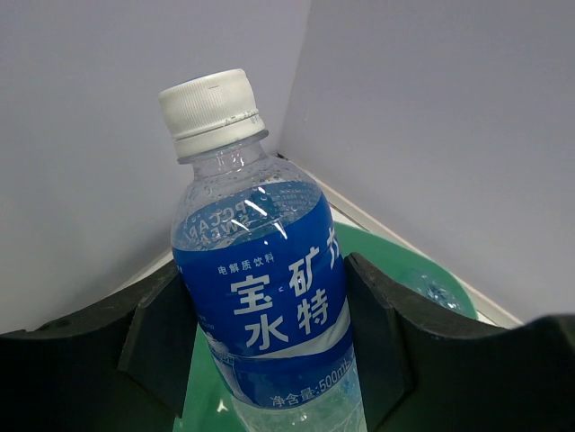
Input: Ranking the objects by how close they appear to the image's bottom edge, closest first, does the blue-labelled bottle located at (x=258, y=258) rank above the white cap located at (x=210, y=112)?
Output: Yes
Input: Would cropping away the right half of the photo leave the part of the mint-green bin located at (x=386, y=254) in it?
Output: No
